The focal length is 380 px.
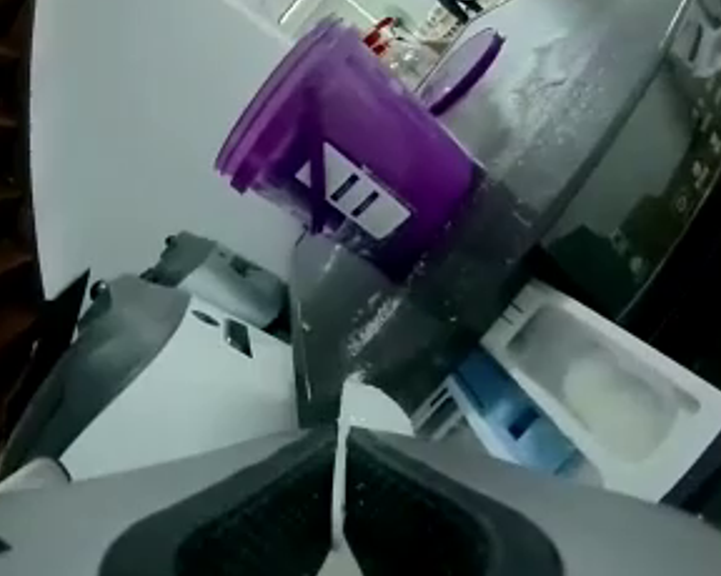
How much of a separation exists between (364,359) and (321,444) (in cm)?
16.2

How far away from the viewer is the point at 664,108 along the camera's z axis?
175 mm

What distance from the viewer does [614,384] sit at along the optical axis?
0.560 ft

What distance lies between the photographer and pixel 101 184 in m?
1.315

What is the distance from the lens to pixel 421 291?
0.252m

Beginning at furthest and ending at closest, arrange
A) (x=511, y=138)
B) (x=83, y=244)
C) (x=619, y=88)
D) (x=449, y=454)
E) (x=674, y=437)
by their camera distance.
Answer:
(x=83, y=244), (x=511, y=138), (x=619, y=88), (x=674, y=437), (x=449, y=454)

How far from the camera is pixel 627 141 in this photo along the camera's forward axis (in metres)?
0.179

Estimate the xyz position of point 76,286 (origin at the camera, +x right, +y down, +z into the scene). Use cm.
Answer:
(-45.0, 0.7, 51.5)

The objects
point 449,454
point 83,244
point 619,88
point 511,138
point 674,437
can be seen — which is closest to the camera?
point 449,454

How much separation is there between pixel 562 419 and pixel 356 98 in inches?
8.90

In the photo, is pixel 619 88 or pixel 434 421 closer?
pixel 619 88

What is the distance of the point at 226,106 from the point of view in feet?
4.510

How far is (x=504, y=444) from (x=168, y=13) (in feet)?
5.719

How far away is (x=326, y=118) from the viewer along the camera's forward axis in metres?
0.225

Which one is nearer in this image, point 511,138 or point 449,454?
point 449,454

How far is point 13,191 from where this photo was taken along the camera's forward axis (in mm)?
1131

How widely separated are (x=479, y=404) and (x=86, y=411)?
40.3 cm

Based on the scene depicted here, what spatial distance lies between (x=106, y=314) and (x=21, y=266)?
127.2 centimetres

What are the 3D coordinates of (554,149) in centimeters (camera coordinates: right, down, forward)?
(12.2, -8.4, 21.1)

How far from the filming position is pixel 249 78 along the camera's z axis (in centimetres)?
136.4

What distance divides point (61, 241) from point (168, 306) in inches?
49.28

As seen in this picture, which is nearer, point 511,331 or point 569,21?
point 511,331

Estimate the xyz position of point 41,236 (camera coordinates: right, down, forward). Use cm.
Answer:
(-134.7, -18.8, 129.4)
